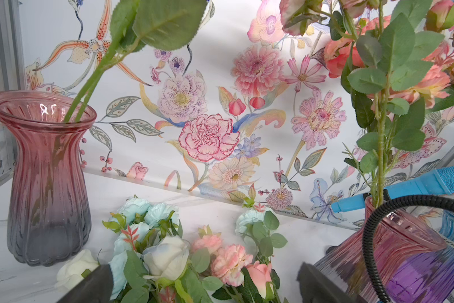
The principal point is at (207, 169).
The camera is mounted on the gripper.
Using the camera axes x right, y down, z forward, what are the x, y, z coordinates of the pink rose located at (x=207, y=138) in mm? 4, -72, 516
Report the vector from the camera to the smoky purple vase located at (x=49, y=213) as three numbers in mm, with axes x right, y down, z forward. -210, 58, 258
